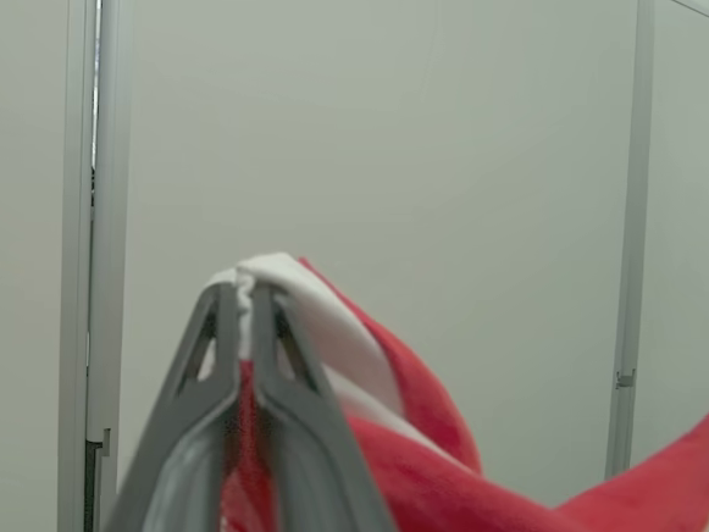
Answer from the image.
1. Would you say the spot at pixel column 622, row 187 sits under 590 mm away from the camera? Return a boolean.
False
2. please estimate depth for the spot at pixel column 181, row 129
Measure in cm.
It's about 68.1 cm away.
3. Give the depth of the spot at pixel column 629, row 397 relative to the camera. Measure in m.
It's 1.280 m away.
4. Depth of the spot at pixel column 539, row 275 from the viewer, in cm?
Somewhere near 109.2 cm.
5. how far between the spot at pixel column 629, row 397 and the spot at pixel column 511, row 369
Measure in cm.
Looks like 34.9 cm.
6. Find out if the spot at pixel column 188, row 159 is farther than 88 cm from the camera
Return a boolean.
False
